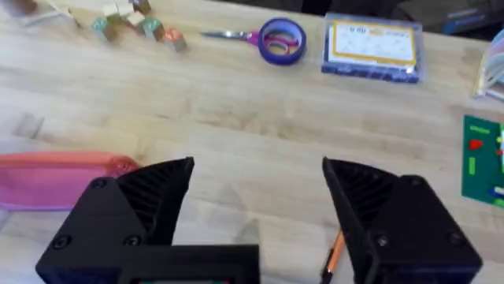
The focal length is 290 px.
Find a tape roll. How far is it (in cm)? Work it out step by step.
Location: (282, 24)
Edge pixels: (258, 41), (305, 41)
Size in the image = 305 − 258 = 47 px
True size ≈ 9.4 cm
Distance = focal length × true size / size in the image = 290 × 9.4 / 47 = 58.0 cm
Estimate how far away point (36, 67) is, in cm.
58.2
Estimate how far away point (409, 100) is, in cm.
55.2
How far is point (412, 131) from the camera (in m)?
0.525
